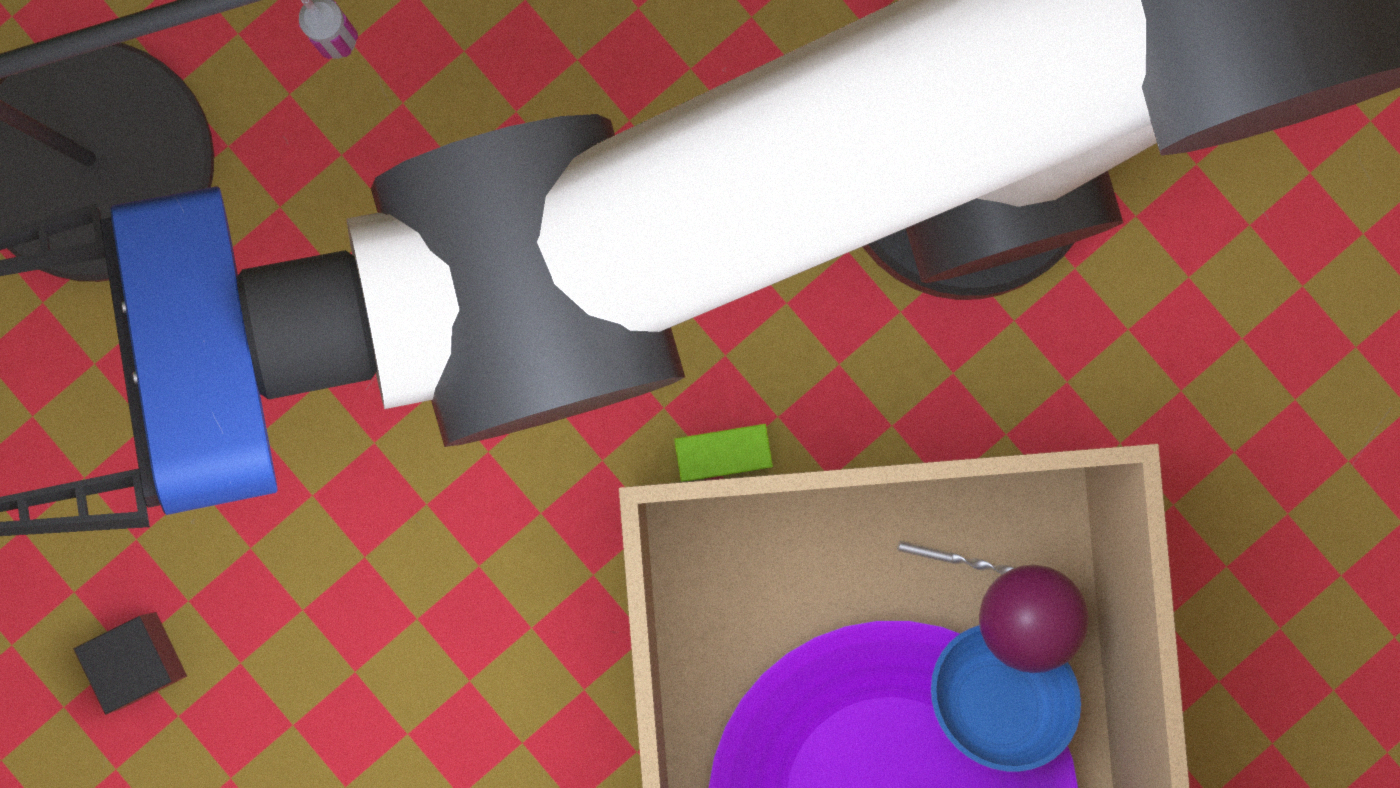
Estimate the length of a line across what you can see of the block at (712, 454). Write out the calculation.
Real size ~ 5.0 cm
Opposite edges: (678, 460), (768, 445)
Size in the image = sqrt((768 - 678)**2 + (460 - 445)**2) = 91 px
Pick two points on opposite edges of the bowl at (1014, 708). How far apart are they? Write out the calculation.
Real size ~ 8.1 cm
Opposite edges: (932, 675), (1073, 733)
Size in the image = sqrt((1073 - 932)**2 + (733 - 675)**2) = 152 px
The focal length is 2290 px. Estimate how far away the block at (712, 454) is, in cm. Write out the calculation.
Distance from the camera = focal length * real size / size in the image = 2290 * 5.0 / 91 = 125.8 cm
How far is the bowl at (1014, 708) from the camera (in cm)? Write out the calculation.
Distance from the camera = focal length * real size / size in the image = 2290 * 8.1 / 152 = 122.0 cm
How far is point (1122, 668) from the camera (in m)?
1.200
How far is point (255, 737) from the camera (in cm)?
126.4
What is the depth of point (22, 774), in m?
1.263
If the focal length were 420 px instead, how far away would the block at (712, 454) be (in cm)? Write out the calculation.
Distance from the camera = focal length * real size / size in the image = 420 * 5.0 / 91 = 23.1 cm
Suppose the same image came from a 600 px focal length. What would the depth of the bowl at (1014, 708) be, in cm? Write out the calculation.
Distance from the camera = focal length * real size / size in the image = 600 * 8.1 / 152 = 32.0 cm
